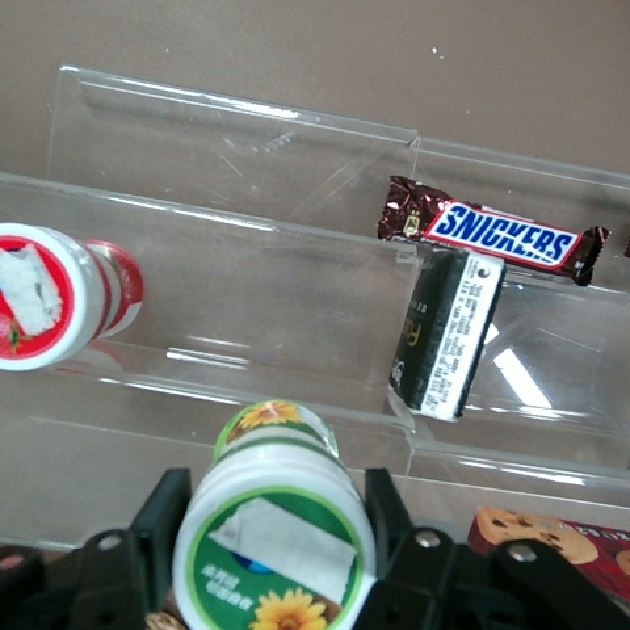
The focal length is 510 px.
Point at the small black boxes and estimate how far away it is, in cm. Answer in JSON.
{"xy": [449, 335], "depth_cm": 22.1}
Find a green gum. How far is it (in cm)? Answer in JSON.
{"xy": [269, 532], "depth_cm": 12.4}
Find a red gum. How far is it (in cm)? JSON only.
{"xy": [21, 297], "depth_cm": 18.3}
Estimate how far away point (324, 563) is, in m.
0.12
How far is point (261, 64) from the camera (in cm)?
34.6
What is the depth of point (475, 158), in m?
0.36
